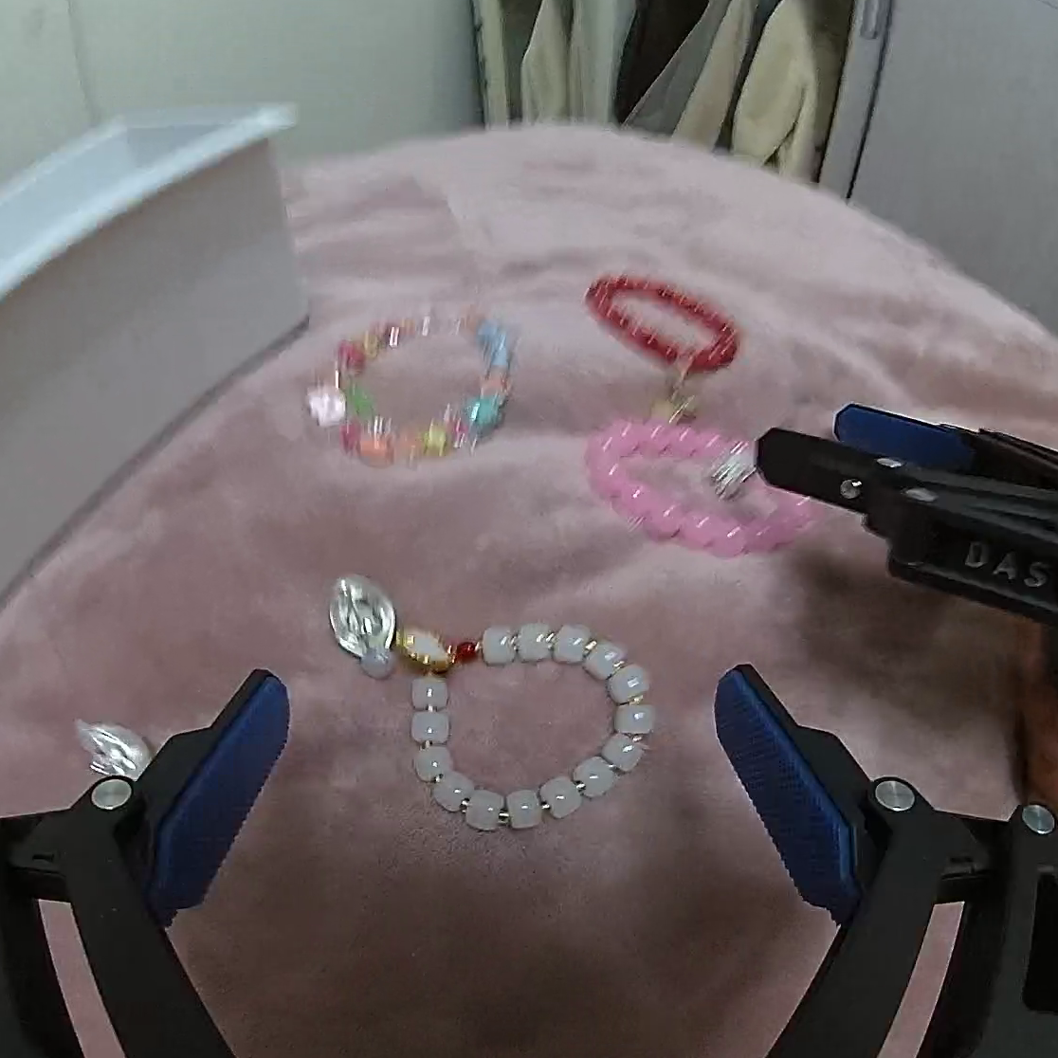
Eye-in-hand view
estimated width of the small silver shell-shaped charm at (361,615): 19 millimetres.
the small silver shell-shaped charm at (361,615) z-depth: 163 millimetres.
